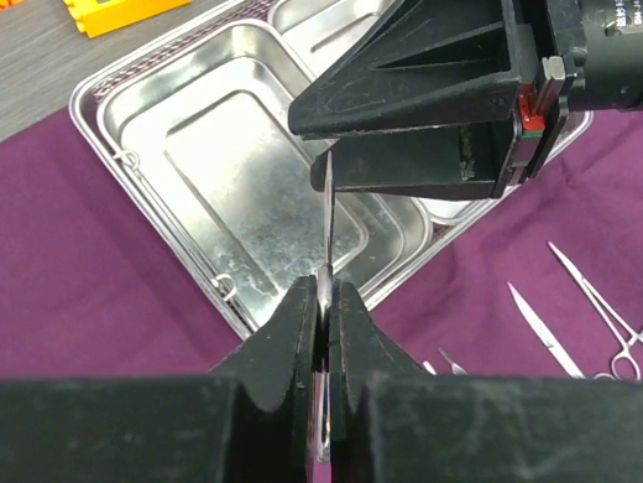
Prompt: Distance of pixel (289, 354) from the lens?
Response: 0.091 metres.

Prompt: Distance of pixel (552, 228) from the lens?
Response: 0.481 metres.

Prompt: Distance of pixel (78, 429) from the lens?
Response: 0.032 metres.

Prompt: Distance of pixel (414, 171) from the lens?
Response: 0.223 metres.

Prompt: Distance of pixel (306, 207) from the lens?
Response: 0.442 metres.

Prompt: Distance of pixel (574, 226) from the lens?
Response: 0.485 metres.

